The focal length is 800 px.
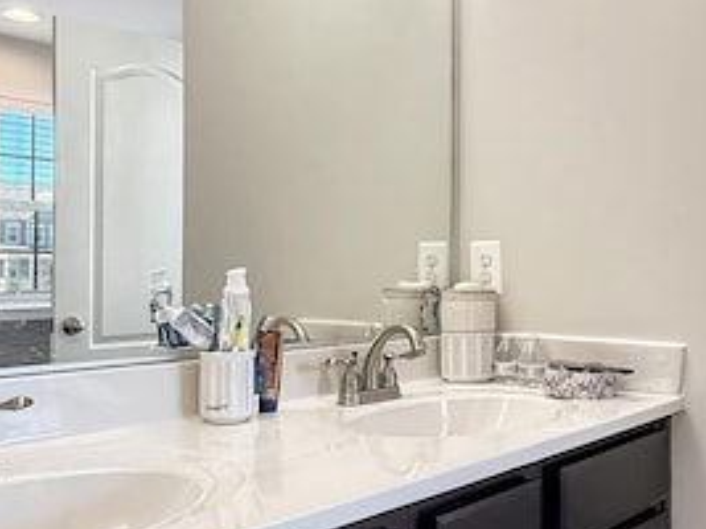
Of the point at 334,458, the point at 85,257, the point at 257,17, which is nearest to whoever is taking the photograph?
the point at 334,458

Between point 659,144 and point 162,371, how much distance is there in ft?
3.49

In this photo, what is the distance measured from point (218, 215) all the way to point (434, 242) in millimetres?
598

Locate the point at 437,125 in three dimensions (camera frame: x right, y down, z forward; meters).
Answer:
(0.22, -0.35, 1.99)

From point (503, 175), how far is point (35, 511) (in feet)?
4.05

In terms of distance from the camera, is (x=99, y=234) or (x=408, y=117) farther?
(x=408, y=117)

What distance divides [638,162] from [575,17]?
0.37 m

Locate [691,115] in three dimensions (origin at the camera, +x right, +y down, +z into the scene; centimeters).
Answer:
(69, -30, 155)

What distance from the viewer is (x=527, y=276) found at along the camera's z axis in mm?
1852

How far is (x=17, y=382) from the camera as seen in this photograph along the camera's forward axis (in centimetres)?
127

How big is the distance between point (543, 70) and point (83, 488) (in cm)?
129

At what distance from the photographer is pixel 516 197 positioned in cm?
187

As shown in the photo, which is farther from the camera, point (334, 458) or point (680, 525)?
point (680, 525)

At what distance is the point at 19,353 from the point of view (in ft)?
4.25

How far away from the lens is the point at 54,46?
53.4 inches

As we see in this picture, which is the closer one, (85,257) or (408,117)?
(85,257)

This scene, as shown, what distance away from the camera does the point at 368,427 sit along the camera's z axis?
1.54 m

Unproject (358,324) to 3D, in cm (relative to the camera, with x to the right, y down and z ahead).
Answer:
(2, 13, 184)

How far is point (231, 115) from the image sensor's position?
1635 mm

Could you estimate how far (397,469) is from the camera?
1.10m

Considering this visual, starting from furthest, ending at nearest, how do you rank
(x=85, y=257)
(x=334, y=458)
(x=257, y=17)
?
(x=257, y=17)
(x=85, y=257)
(x=334, y=458)

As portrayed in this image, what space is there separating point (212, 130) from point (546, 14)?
0.81 m

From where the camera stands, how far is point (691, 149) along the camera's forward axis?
5.09ft
